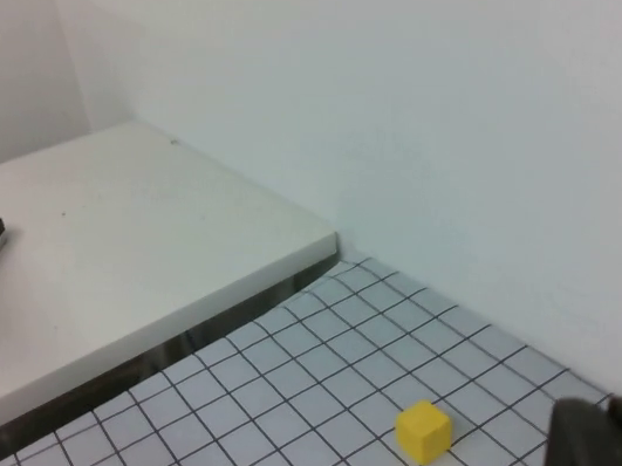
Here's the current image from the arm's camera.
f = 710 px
Estimate the depth separation of the white ledge near x=121, y=258 relative to the spot at pixel x=464, y=68. About 9.9 inches.
depth of the spot at pixel x=332, y=406 Depth: 25.8 inches.
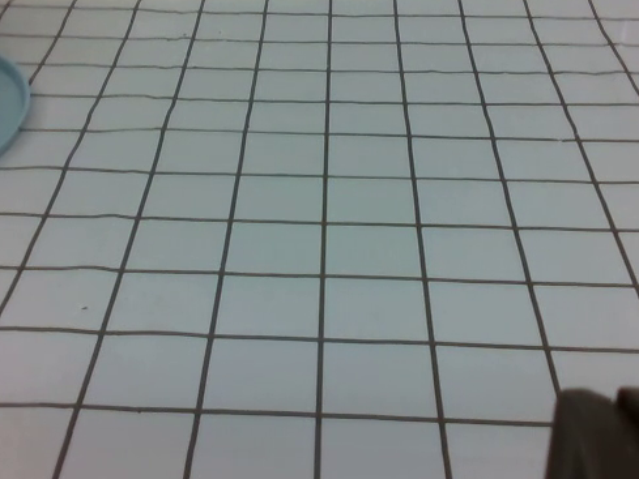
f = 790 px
Estimate the depth separation of the spot at pixel x=544, y=52 relative to the spot at pixel x=68, y=385. About 7.7 inches.
depth of the spot at pixel x=140, y=367 Depth: 12.0 inches.
